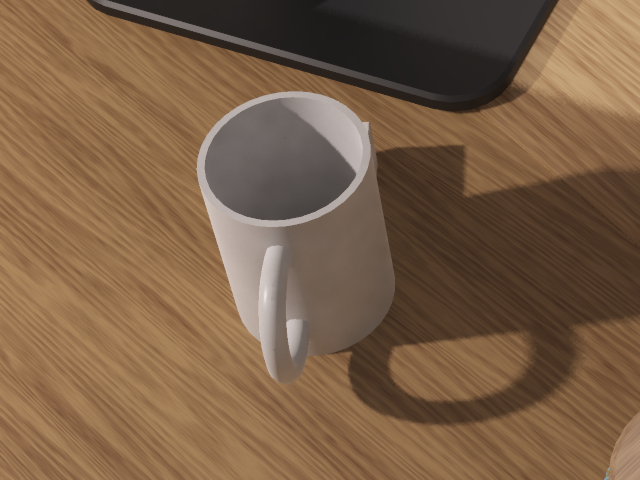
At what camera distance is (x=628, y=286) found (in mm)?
729

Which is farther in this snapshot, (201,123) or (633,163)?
(201,123)

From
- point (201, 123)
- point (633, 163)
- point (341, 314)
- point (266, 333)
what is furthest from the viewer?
point (201, 123)

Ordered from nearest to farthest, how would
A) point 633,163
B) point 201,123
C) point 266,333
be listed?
1. point 266,333
2. point 633,163
3. point 201,123

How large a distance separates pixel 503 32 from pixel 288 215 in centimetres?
13.3

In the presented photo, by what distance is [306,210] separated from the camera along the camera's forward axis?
2.485ft

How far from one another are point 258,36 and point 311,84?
0.110 ft

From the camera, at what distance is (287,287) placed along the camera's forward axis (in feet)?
2.278

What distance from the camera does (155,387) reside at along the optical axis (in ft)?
2.402

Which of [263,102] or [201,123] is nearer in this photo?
[263,102]

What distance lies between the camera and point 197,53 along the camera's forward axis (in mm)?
841

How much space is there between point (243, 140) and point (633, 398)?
0.179 meters

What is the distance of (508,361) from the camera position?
716 mm

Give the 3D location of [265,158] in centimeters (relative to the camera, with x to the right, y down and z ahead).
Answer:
(-2.2, -3.2, 72.7)

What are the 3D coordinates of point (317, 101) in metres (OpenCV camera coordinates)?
(-0.001, -0.053, 0.700)

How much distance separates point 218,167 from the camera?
27.79 inches

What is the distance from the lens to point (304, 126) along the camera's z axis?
2.345 feet

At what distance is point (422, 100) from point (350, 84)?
0.036 metres

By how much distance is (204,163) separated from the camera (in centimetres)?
68.8

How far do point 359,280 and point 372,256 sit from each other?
10 mm

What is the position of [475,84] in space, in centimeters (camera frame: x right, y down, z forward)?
(6.7, -6.7, 79.1)

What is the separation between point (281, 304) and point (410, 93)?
168 millimetres
